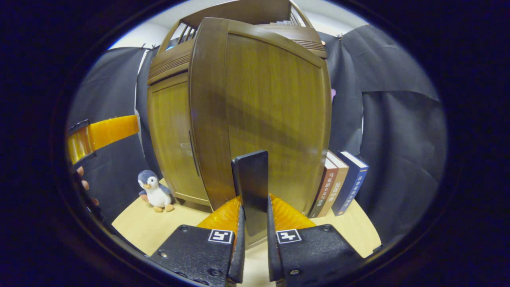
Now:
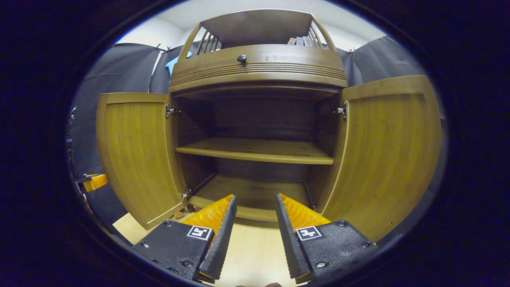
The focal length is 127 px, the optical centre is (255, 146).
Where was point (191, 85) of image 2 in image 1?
[166, 73]
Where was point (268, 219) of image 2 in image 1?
hidden
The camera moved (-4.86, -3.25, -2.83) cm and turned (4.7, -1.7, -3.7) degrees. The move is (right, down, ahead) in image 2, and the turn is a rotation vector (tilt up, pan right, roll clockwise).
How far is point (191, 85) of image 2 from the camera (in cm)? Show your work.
Match in image 1: (166, 73)
Lens distortion: too large to triangulate
Depth: about 30.6 cm
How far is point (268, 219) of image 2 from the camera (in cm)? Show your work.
Match in image 1: hidden, so can't triangulate
Depth: about 44.0 cm
